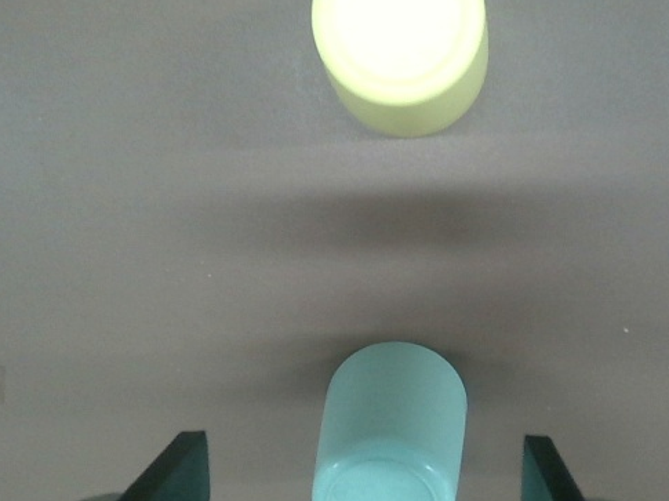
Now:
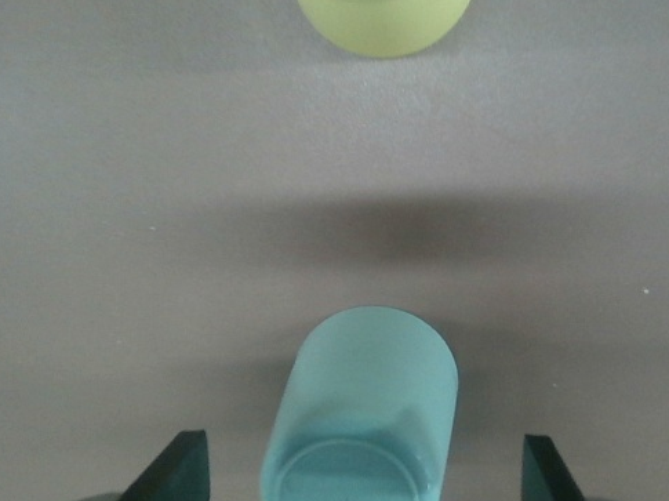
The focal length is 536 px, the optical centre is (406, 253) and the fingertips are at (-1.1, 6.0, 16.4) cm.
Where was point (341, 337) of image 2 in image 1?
[368, 370]
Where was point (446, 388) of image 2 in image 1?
[457, 411]
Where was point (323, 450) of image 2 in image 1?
[362, 468]
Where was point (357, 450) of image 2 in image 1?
[389, 468]
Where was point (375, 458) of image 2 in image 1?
[402, 474]
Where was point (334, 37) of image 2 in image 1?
[366, 122]
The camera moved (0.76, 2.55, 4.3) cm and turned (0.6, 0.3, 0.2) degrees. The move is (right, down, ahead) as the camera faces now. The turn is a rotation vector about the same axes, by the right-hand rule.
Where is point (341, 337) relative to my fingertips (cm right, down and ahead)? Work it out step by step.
Match in image 1: (368, 370)
Lens distortion: small
Corrected for the turn = (368, 370) rotated by (-0.6, -0.3, -0.2) degrees = (366, 376)
Shift in y = 376 - 337 = 39 px
Pixels from centre = 376 - 253 = 123 px
Depth = (focal length * move down - pixels from centre * move ahead) / shift = (536 * 2.55 - 123 * 4.3) / 39 = (1366.8 - 528.9) / 39 = 837.9 / 39 = 21.5 cm
Right of the camera = (x - centre x) * depth / focal length = (341 - 406) * 21.5 / 536 = -2.6 cm
Down from the camera = (y - centre y) * depth / focal length = (337 - 253) * 21.5 / 536 = 3.4 cm
From the fingertips = (right, down, depth) - fingertips = (-2.6, 3.4, 21.5) - (-1.1, 6.0, 16.4) = (-1.5, -2.6, 5.1) cm
Between the fingers? no
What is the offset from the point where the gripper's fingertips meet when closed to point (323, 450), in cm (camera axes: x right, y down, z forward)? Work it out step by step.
Match in image 1: (362, 468)
Lens distortion: small
Corrected for the turn = (362, 468) rotated by (-0.6, -0.3, -0.2) degrees = (360, 475)
Shift in x = 360 - 323 = 37 px
Pixels from centre = 360 - 406 = -46 px
Depth = (focal length * move right - pixels from centre * move ahead) / shift = (536 * 0.76 - (-46) * 4.3) / 37 = (407.36 - (-197.8)) / 37 = 605.16 / 37 = 16.4 cm
Right of the camera = (x - centre x) * depth / focal length = (323 - 406) * 16.4 / 536 = -2.5 cm
Down from the camera = (y - centre y) * depth / focal length = (450 - 253) * 16.4 / 536 = 6.0 cm
From the fingertips = (right, down, depth) - fingertips = (-2.5, 6.0, 16.4) - (-1.1, 6.0, 16.4) = (-1.4, 0.0, 0.0) cm
Between the fingers? yes
